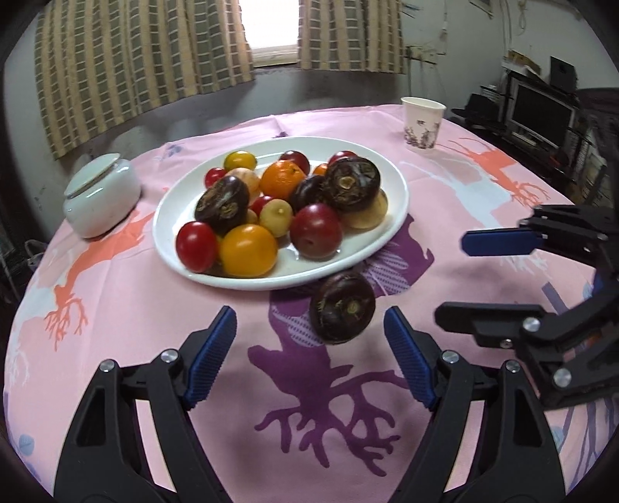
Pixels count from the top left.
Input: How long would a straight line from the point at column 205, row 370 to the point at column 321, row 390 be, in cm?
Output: It's about 7.1 cm.
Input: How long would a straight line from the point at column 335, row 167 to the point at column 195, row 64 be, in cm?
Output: It's about 75.5 cm.
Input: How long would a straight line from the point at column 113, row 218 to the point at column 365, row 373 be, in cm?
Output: It's about 33.8 cm.
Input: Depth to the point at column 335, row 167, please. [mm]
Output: Maybe 166 mm.
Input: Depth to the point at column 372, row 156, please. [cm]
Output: I'd estimate 26.2 cm.
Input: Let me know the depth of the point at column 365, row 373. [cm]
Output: Depth: 12.3 cm.
